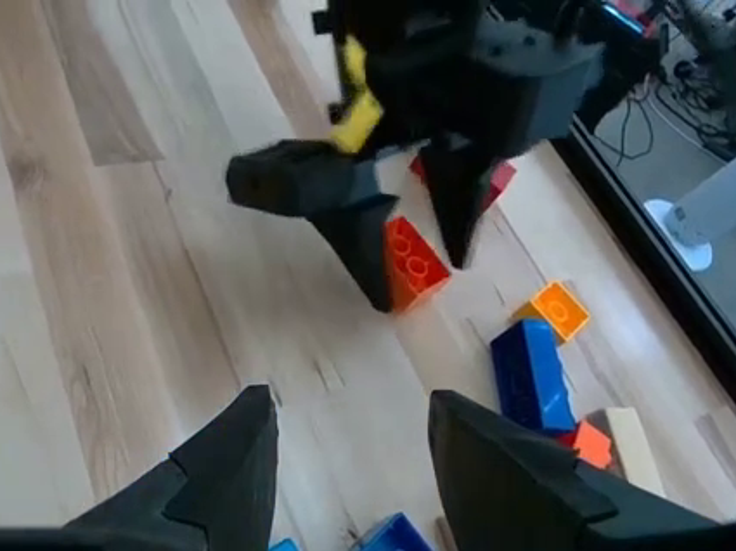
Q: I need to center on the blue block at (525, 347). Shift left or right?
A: Right.
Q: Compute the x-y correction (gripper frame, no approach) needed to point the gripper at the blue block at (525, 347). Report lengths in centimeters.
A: Right: 11.1 cm, then down: 7.1 cm.
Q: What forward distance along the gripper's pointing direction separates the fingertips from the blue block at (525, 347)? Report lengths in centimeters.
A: 18.8 cm.
